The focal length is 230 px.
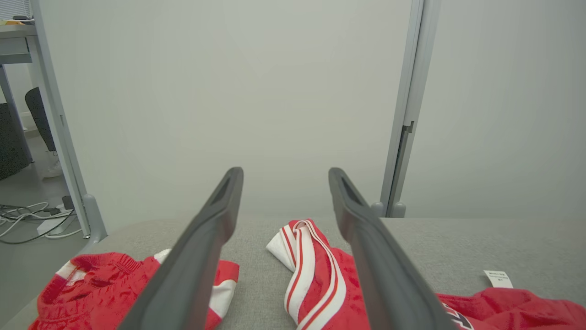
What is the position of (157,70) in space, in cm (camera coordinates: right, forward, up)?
(-36.2, 59.0, 23.7)

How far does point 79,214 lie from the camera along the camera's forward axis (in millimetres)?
840

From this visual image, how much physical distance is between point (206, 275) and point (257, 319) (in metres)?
0.217

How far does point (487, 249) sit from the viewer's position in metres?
0.338

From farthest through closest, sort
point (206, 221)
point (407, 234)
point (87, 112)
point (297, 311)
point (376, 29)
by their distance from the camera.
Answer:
point (87, 112), point (376, 29), point (407, 234), point (297, 311), point (206, 221)

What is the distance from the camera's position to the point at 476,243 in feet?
1.162

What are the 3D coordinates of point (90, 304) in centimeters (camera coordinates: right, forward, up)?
(-20.6, 21.6, -14.7)

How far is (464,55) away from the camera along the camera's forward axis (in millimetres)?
569

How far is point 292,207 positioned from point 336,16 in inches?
21.51

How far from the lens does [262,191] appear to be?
0.706 meters

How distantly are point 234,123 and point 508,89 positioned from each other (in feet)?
2.511

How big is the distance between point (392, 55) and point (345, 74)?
12.7 centimetres

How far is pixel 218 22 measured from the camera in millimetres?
551

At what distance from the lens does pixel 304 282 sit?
24.3 cm

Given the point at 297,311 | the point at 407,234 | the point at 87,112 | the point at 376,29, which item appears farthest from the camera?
the point at 87,112

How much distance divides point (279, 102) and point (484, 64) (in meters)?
0.554

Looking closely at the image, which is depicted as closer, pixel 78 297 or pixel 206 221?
pixel 206 221

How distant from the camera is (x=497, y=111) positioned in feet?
2.017

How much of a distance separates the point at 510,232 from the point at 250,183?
60.6 centimetres

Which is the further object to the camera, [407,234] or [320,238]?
[407,234]

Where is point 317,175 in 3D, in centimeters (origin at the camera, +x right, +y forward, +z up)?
(7.3, 68.6, -5.0)

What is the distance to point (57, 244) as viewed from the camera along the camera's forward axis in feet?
2.787

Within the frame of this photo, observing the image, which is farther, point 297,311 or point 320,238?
point 320,238
